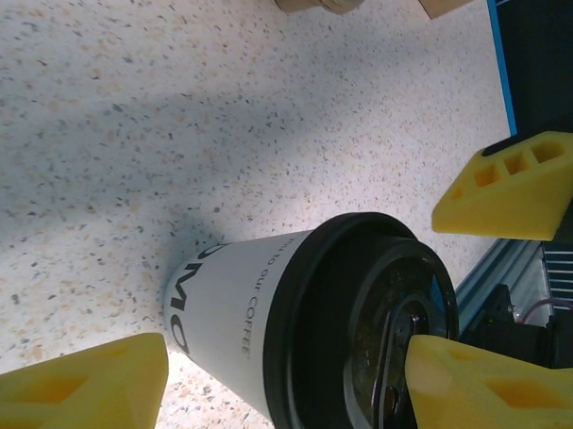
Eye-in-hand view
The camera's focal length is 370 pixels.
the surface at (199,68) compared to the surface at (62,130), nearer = The surface at (62,130).
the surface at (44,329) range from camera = 15.3 cm.
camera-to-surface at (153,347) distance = 8.4 cm.
